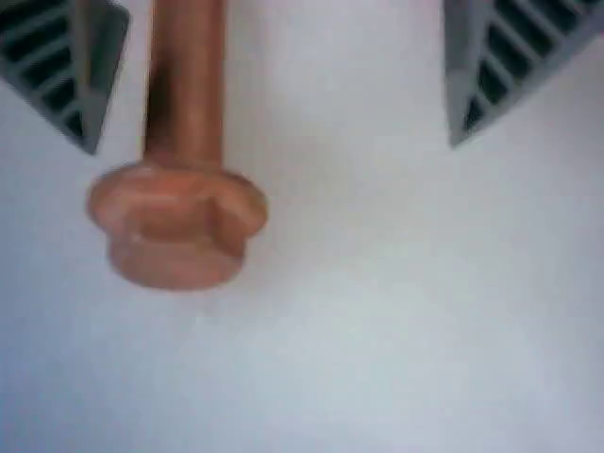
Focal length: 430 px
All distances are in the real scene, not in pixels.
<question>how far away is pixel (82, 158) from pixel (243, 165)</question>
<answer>5.4 cm</answer>
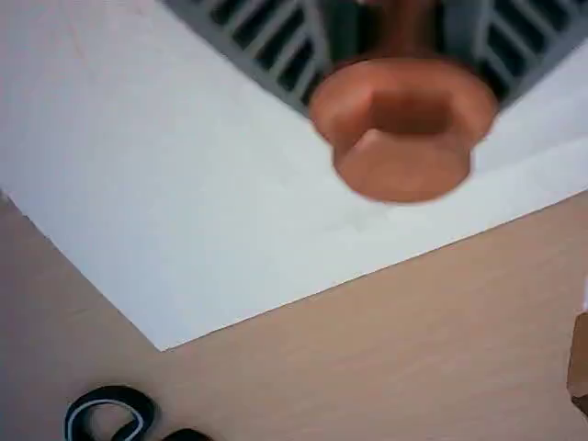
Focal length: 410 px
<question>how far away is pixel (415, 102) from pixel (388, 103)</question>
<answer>0.4 cm</answer>
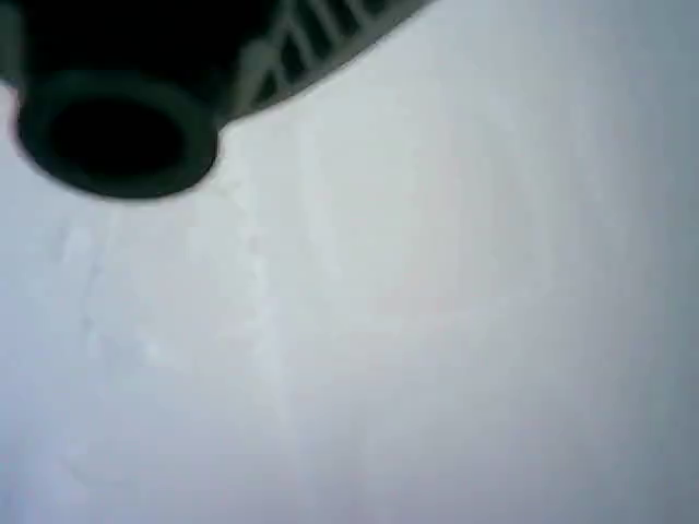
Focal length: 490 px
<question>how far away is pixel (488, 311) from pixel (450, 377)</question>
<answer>3.9 cm</answer>
